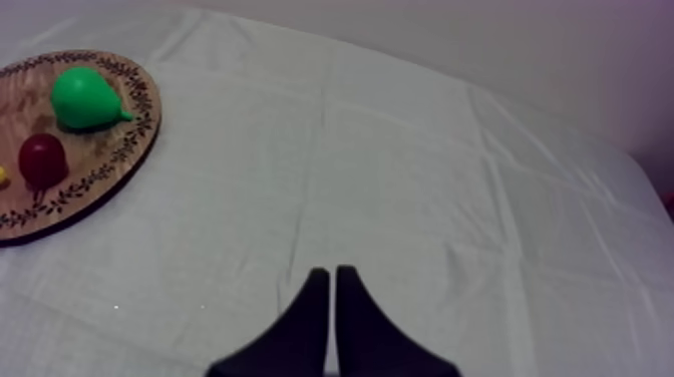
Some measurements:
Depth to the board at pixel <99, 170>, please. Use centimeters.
31
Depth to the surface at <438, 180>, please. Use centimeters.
42
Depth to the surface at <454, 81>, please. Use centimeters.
61
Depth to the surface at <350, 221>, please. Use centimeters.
35
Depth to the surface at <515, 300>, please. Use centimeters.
33
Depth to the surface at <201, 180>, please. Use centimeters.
34
